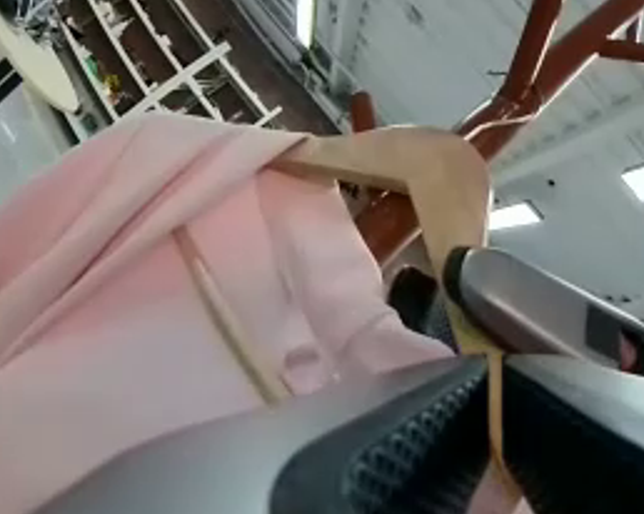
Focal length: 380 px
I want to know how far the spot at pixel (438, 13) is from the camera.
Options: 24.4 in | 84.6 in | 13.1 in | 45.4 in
84.6 in
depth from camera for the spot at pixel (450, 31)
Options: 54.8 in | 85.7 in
85.7 in
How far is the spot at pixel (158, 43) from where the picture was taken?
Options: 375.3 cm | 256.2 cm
375.3 cm
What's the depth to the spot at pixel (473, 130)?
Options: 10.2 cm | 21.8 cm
21.8 cm
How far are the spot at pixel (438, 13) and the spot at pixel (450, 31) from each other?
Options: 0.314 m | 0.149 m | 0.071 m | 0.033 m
0.149 m
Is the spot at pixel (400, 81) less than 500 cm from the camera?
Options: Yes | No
Yes
